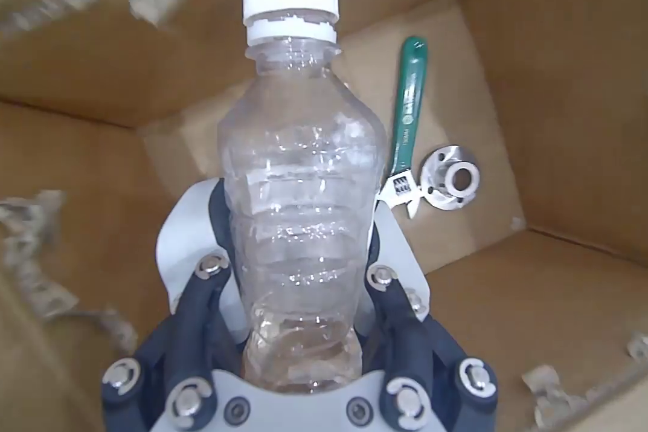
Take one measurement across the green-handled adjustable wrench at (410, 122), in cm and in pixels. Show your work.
Actual span: about 14.8 cm
Edge pixels: (398, 203), (424, 40)
Apparent span = sqrt((424 - 398)^2 + (203 - 40)^2) = 165 px
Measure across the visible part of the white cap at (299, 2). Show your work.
Actual span: about 3.0 cm
Edge pixels: (242, 4), (337, 1)
Apparent span = sqrt((337 - 242)^2 + (4 - 1)^2) = 95 px
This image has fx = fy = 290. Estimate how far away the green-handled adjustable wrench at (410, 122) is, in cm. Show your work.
Distance = focal length * actual span / apparent span = 290 * 14.8 / 165 = 26.0 cm
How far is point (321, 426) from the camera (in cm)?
5.8
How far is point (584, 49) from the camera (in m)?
0.184
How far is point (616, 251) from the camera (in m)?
0.207
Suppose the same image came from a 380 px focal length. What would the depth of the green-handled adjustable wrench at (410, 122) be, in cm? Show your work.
Distance = focal length * actual span / apparent span = 380 * 14.8 / 165 = 34.1 cm
